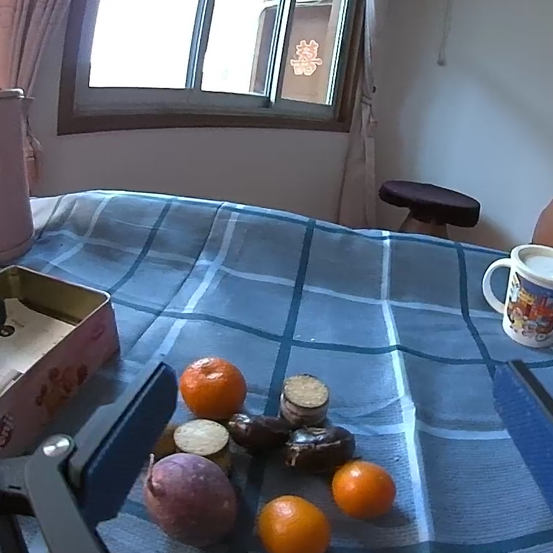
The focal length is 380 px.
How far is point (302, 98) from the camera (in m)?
2.191
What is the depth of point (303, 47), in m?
2.044
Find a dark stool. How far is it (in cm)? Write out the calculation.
Location: (429, 202)
Edge pixels: (382, 202), (479, 218)
Size in pixels = √((479 − 382)² + (218 − 202)²) = 98 px
Physical size ≈ 57.1 cm
Distance = focal length × physical size ÷ size in pixels = 380 × 57.1 ÷ 98 = 221.4 cm
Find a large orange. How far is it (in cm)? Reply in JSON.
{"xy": [212, 387], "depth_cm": 23.4}
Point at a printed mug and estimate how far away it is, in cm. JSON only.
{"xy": [535, 305], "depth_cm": 37.3}
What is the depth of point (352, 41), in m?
2.229
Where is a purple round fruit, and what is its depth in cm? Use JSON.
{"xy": [190, 498], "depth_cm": 14.0}
